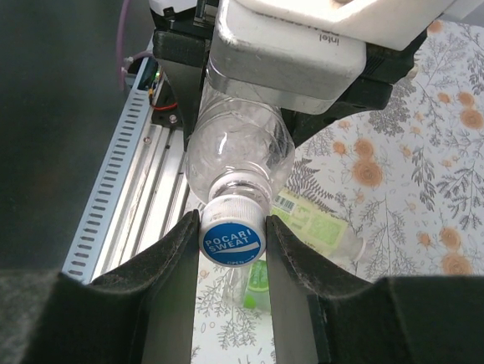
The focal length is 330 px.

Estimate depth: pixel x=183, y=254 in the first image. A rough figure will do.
99 mm.
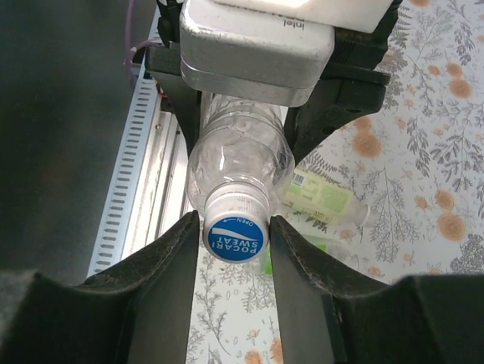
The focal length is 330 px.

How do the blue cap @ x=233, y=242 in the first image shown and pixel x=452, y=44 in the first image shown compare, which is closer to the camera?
The blue cap @ x=233, y=242 in the first image shown.
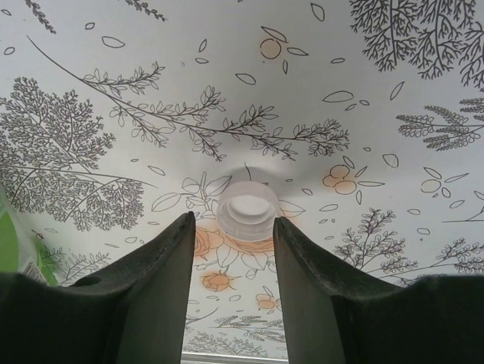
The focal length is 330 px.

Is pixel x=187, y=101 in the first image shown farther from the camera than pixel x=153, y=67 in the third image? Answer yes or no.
Yes.
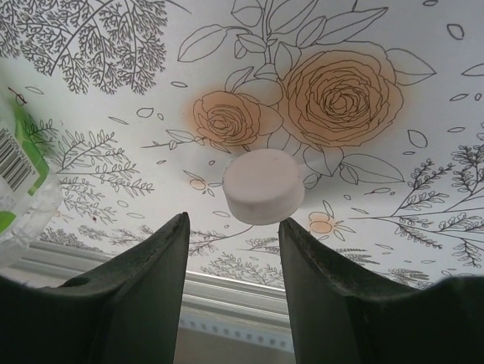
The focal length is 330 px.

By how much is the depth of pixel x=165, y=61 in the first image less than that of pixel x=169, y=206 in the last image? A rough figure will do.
37 mm.
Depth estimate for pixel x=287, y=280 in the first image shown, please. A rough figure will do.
87 mm.
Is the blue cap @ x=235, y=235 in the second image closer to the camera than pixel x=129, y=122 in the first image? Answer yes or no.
Yes.
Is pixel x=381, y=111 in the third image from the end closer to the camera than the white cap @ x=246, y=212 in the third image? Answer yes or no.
No.
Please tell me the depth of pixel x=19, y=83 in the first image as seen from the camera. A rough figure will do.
526 mm.
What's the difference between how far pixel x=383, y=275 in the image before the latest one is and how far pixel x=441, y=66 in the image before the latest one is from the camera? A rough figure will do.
74 mm.
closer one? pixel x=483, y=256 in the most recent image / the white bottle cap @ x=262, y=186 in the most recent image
The white bottle cap @ x=262, y=186 in the most recent image.
